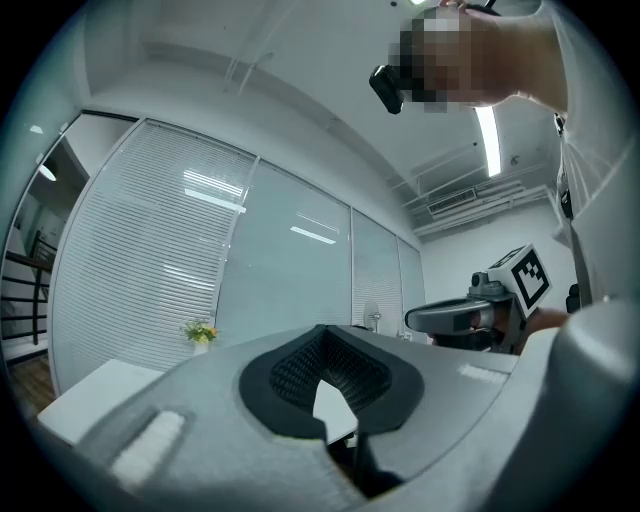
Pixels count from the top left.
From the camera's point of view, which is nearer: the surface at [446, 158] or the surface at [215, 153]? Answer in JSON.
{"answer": "surface at [215, 153]"}

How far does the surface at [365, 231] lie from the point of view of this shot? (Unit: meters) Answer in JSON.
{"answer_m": 1.7}

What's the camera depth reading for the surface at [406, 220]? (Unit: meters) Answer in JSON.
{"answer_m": 2.6}

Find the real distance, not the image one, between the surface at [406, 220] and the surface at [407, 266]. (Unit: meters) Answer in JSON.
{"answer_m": 1.0}

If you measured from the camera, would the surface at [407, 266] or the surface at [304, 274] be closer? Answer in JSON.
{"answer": "surface at [304, 274]"}

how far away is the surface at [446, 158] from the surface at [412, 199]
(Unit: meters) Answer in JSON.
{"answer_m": 1.1}

